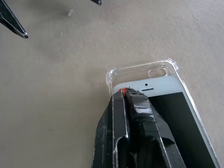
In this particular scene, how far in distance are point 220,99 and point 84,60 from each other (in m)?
0.119

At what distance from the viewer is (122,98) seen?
0.252 ft

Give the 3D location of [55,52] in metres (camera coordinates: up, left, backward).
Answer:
(0.032, 0.055, -0.137)

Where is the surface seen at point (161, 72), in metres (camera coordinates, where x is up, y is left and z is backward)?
(0.010, -0.045, -0.122)

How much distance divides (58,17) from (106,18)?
57 millimetres

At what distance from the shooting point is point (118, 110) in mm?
66

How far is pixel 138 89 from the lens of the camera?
0.104 metres

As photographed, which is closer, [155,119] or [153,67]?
[155,119]

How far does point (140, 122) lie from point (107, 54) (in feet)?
0.283

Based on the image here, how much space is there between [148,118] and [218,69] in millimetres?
100

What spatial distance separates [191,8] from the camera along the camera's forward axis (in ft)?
0.493

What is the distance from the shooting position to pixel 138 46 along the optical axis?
13.5 centimetres

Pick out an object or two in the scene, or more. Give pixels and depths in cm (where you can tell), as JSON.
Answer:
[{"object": "clear plastic phone case", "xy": [140, 69]}, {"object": "white smartphone", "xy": [175, 101], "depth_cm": 10.1}]

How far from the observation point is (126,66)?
0.125 m

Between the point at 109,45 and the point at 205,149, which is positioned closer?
the point at 205,149

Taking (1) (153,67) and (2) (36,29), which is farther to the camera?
(2) (36,29)

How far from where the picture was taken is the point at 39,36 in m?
0.148

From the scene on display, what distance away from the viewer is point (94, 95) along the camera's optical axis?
115mm
